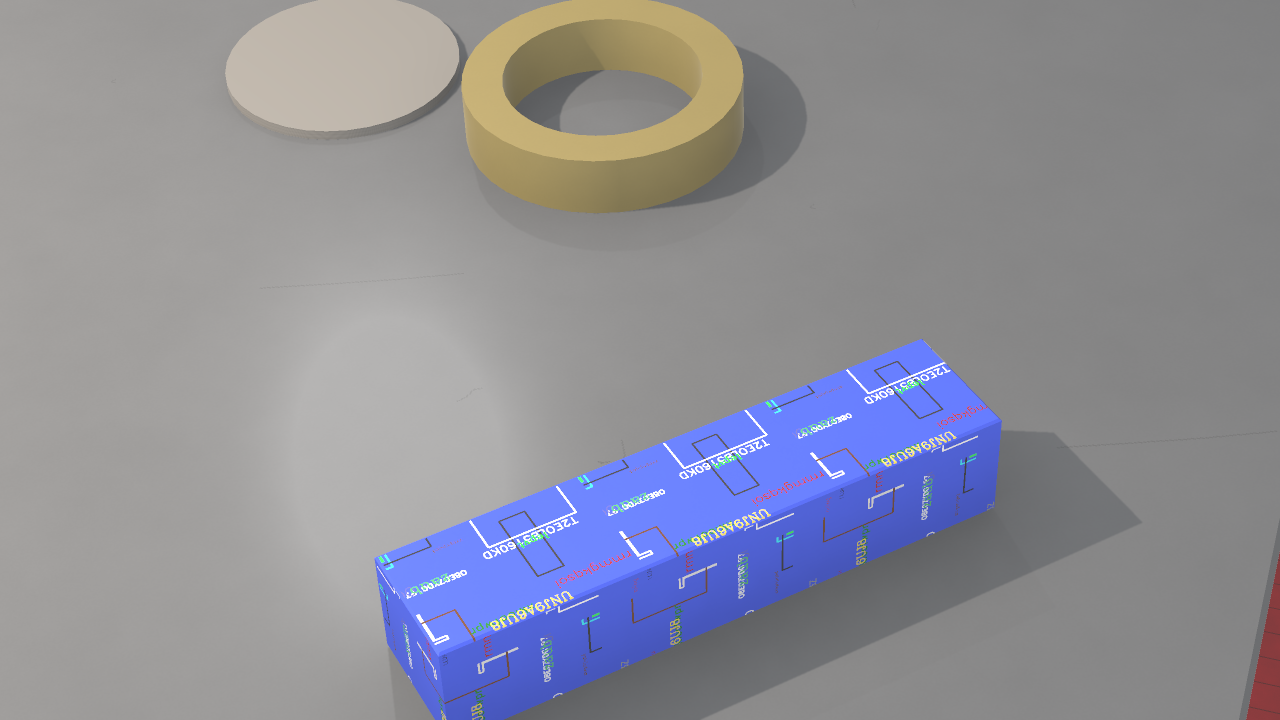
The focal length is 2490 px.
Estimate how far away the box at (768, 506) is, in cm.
76.5
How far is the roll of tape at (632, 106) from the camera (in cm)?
93.4
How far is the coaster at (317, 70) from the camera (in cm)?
99.8
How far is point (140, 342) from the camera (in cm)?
87.2
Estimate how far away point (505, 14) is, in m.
1.017
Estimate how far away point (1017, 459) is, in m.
0.814
